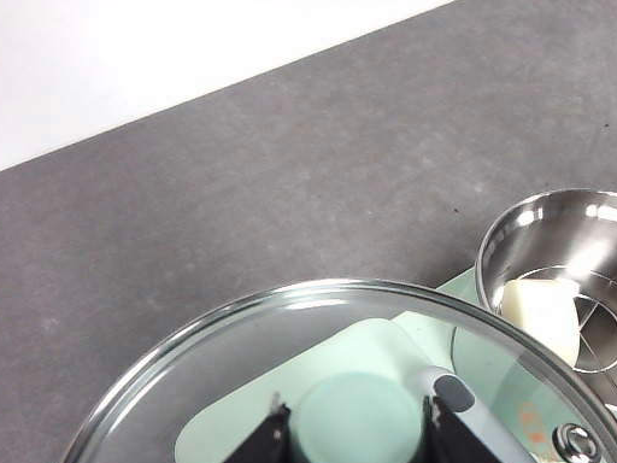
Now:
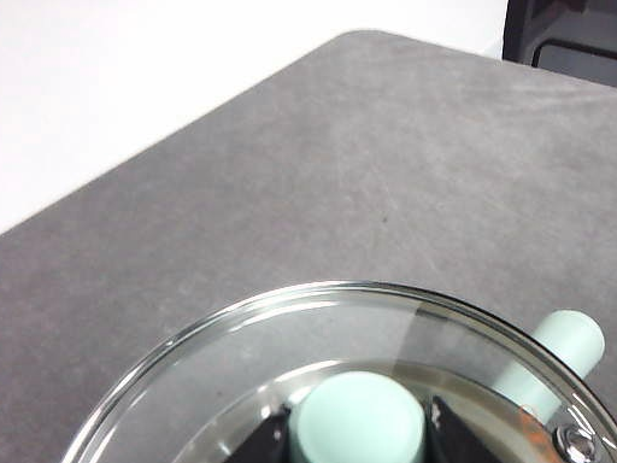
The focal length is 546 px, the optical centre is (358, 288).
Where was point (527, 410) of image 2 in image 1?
moved
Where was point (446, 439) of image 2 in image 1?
on the gripper
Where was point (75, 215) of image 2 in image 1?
[361, 56]
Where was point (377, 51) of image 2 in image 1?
out of view
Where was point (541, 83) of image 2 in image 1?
out of view
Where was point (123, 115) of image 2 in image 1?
out of view
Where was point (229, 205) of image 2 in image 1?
[480, 79]
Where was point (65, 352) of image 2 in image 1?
[354, 154]
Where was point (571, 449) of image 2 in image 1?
moved
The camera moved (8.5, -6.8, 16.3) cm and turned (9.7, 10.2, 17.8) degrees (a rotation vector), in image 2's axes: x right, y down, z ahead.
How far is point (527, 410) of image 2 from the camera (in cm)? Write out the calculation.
Same point in image 1: it moved, so can't triangulate
Depth by eye ≈ 16.6 cm
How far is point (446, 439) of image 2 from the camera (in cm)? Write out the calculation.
Same point in image 1: it moves with the camera, so can't triangulate
Depth by eye ≈ 10.0 cm
